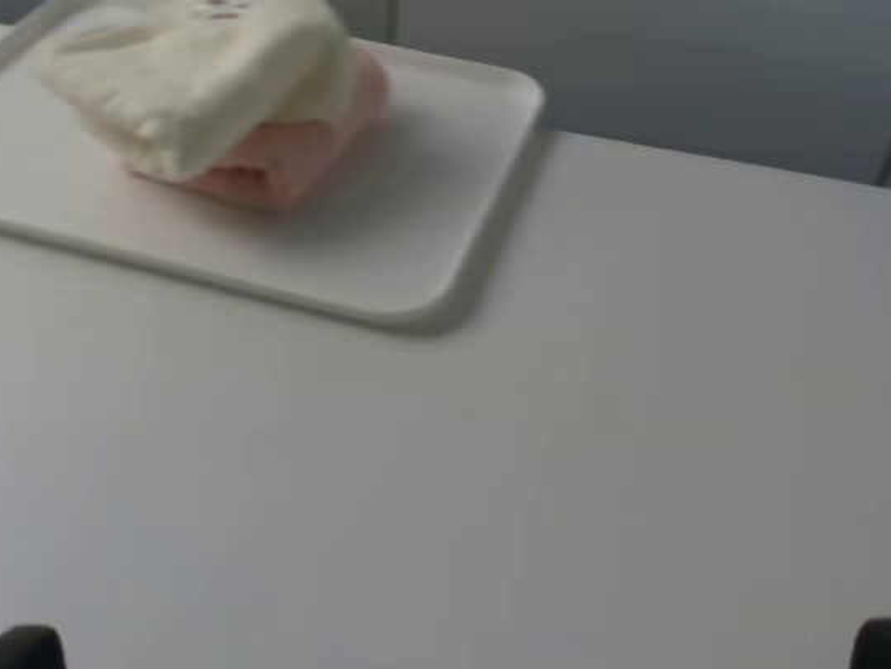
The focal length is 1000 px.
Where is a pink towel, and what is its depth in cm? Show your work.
Pixel: (275, 168)
Edges: (275, 123), (316, 181)
Size in pixels = √((316 − 275)² + (181 − 123)²) = 71 px
Actual size ≈ 4.1 cm
Depth = focal length × actual size ÷ size in pixels = 1000 × 4.1 ÷ 71 = 57.7 cm
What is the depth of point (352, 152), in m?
0.612
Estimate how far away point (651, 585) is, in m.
0.421
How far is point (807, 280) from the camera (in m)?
0.547
